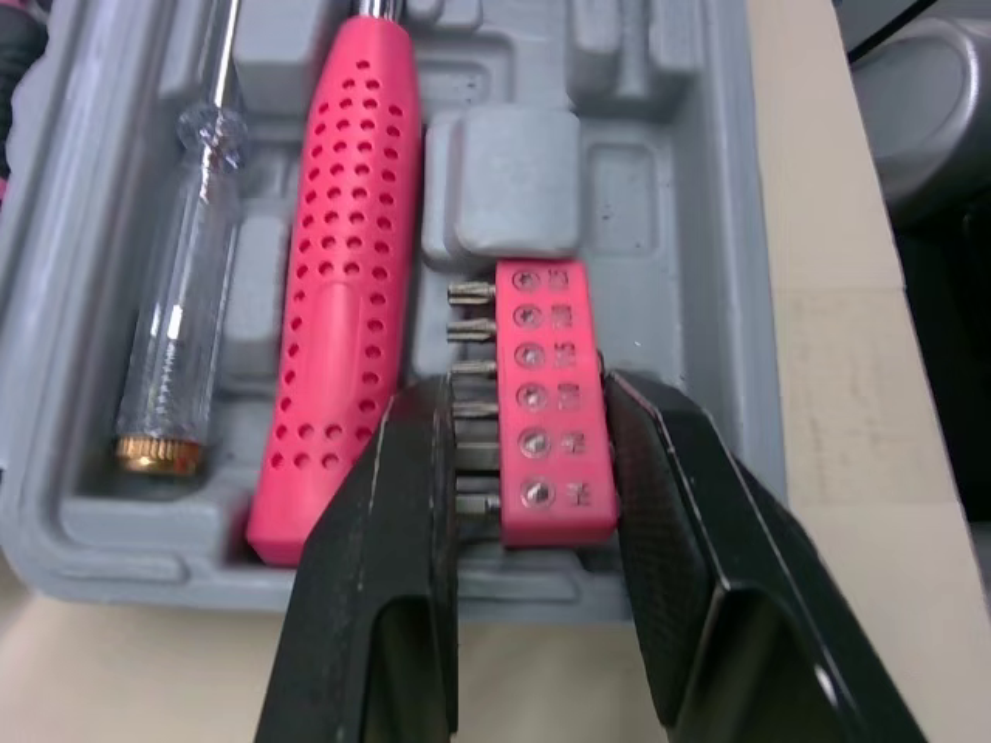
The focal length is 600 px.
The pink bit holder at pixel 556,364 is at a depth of 9.7 centimeters.
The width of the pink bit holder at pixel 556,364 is 1.6 centimeters.
